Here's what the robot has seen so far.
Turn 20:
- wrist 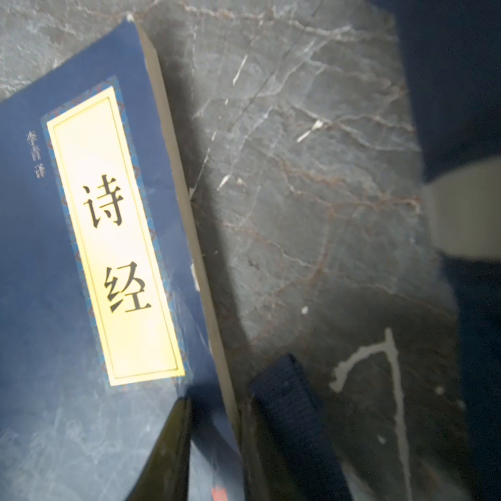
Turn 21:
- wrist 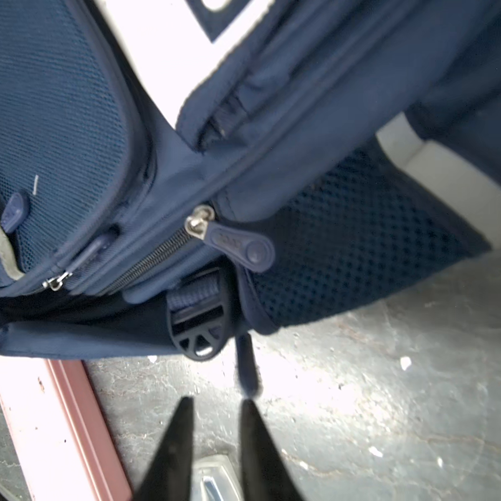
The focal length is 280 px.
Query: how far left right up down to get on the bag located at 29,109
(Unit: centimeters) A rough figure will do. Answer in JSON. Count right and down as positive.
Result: {"right_cm": -9, "down_cm": -8}
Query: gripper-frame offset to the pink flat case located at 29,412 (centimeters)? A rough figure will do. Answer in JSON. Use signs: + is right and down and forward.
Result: {"right_cm": -15, "down_cm": 13, "forward_cm": 9}
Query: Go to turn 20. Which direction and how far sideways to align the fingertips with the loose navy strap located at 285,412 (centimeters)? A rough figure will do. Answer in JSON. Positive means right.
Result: {"right_cm": 2}
